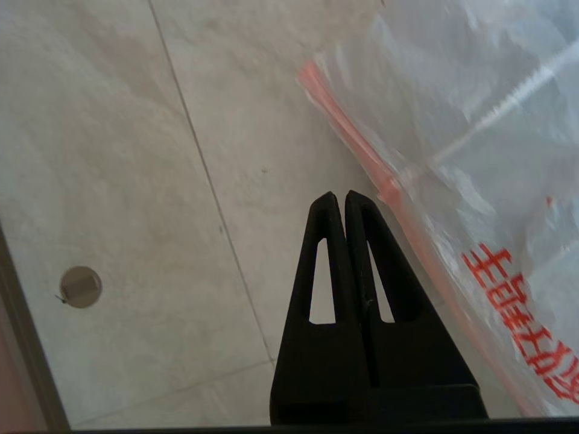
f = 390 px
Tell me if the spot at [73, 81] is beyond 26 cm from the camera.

yes

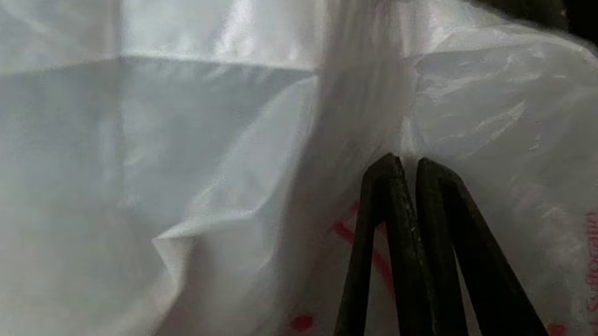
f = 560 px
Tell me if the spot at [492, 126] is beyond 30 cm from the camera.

no

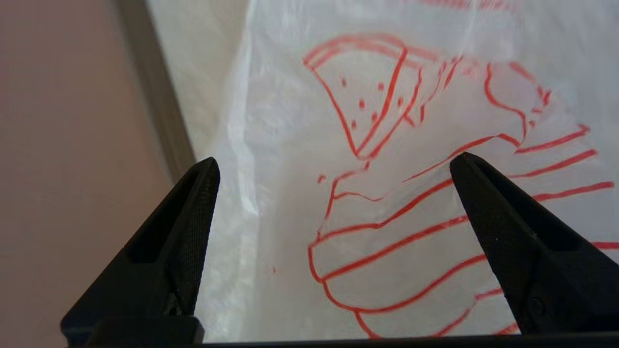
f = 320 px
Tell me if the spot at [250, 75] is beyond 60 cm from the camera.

no

